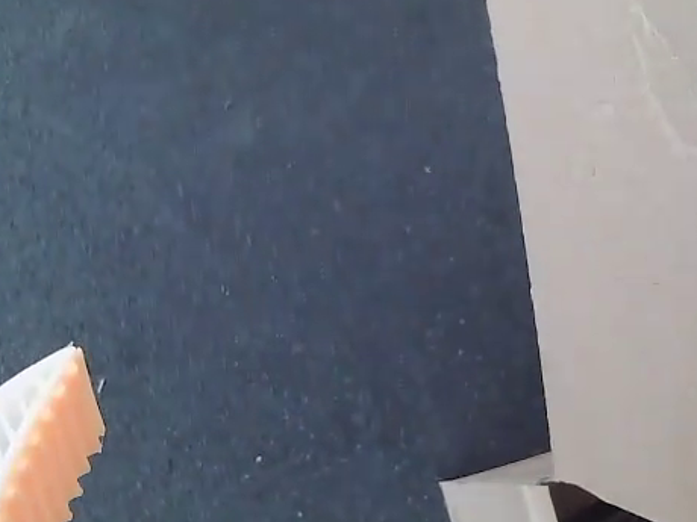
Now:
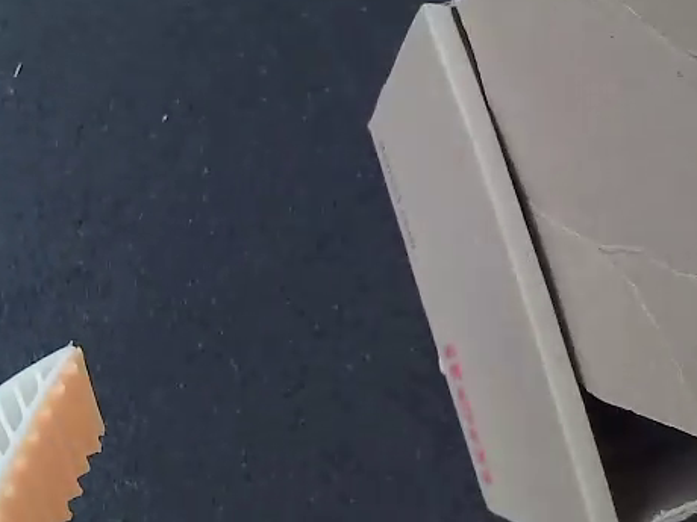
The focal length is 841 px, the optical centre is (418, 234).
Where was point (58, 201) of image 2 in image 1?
out of view
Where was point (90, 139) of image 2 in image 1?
[182, 474]
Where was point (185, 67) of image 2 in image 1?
[278, 409]
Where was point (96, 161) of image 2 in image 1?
[189, 496]
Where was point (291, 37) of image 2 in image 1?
[384, 384]
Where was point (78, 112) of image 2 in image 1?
[168, 444]
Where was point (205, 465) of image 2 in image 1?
out of view
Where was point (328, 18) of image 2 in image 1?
[421, 365]
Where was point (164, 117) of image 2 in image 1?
[257, 460]
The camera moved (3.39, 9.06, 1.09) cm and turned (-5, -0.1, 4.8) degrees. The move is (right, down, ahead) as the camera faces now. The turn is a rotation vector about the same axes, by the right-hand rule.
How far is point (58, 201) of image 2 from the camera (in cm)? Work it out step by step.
Same point in image 1: out of view, so can't triangulate
Estimated depth ≈ 23.7 cm
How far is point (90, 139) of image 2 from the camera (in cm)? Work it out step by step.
Same point in image 1: (182, 474)
Lens distortion: too large to triangulate
Estimated depth ≈ 24.4 cm
